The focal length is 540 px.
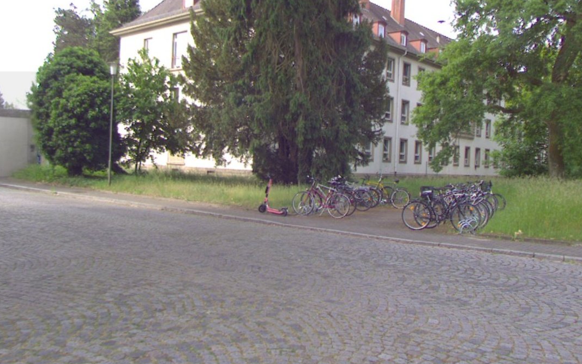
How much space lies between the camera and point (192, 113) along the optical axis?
23.2m

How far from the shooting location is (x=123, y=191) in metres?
22.2

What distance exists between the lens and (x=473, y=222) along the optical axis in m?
14.3

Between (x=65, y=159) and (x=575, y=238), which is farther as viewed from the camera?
(x=65, y=159)

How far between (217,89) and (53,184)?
952cm

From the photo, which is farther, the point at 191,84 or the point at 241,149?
the point at 191,84

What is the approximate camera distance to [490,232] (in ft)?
41.7

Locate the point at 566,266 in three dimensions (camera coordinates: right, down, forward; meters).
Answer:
(4.57, 1.33, 9.27)

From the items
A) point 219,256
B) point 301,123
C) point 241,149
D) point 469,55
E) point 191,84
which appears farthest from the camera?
point 469,55

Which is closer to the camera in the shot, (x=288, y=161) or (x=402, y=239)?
(x=402, y=239)

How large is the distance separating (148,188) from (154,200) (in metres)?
2.52

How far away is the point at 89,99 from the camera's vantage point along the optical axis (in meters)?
25.4

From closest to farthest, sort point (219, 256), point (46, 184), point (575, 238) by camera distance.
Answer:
point (219, 256) < point (575, 238) < point (46, 184)

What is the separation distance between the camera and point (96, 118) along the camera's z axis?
84.0ft

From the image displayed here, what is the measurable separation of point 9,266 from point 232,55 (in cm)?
1766

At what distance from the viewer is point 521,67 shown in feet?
104

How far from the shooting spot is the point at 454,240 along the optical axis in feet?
38.5

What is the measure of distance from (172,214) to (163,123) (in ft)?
53.0

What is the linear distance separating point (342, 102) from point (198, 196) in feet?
24.8

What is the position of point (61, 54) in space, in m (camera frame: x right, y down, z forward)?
(-11.81, -6.30, 27.28)

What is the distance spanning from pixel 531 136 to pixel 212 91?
75.5 feet

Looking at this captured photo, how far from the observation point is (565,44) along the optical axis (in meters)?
33.8

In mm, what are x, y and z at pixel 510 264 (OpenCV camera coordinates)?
(3435, 1237, 8709)
